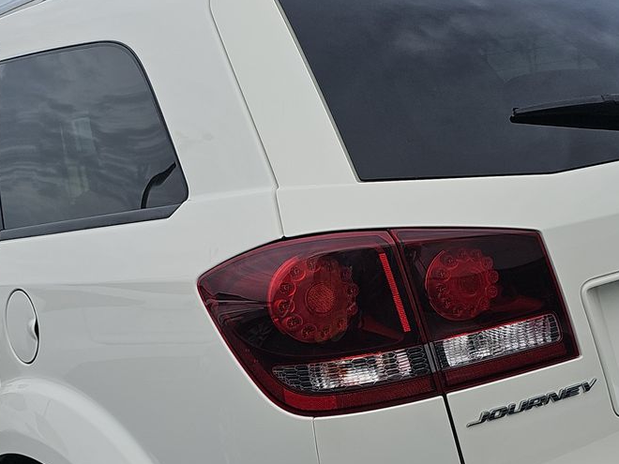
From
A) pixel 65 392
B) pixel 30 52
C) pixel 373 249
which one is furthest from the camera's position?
pixel 30 52

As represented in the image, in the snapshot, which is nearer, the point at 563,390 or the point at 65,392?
the point at 563,390

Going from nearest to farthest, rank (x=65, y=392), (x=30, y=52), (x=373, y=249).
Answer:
(x=373, y=249), (x=65, y=392), (x=30, y=52)

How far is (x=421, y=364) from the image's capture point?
163 centimetres

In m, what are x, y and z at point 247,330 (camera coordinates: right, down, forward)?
(-0.10, 0.16, 1.66)

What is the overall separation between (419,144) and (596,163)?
313 mm

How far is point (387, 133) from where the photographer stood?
178cm

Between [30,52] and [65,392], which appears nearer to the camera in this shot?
[65,392]

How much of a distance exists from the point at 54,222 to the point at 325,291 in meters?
0.82

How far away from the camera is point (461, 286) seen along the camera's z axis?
65.3 inches

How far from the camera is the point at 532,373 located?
169 cm

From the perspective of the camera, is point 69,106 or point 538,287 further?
point 69,106

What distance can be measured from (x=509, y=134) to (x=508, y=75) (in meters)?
0.15

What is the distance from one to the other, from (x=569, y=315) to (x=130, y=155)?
0.88 meters

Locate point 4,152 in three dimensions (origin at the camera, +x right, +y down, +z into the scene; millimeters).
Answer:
(-705, -181, 2497)

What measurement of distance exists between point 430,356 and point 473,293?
121 millimetres

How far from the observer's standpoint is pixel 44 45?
2.39 meters

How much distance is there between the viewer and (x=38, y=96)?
7.87ft

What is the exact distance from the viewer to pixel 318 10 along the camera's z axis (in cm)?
192

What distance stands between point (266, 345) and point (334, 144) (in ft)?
1.15

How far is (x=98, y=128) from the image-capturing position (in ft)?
7.12

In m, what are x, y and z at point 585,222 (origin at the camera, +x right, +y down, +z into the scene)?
(0.45, -0.01, 1.74)

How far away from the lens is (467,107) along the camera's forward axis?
1847 mm
